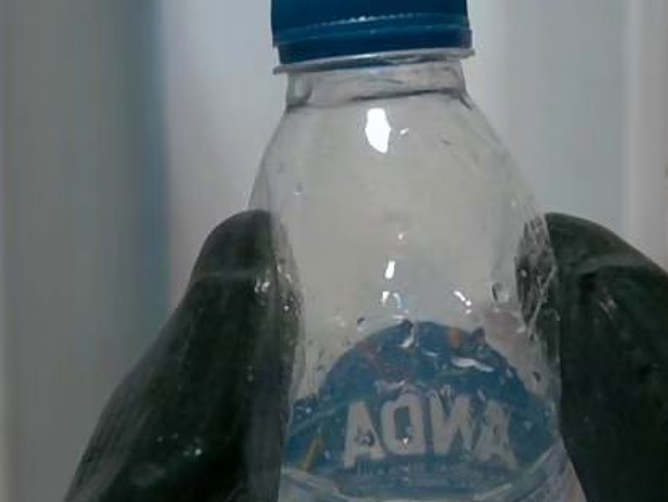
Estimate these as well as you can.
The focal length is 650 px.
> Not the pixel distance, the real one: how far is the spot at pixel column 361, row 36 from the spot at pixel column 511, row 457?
2.2 inches
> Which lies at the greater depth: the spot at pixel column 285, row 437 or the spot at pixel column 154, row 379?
the spot at pixel column 285, row 437
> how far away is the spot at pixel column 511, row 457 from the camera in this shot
3.3 inches
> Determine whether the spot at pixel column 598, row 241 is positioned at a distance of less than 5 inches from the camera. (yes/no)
yes
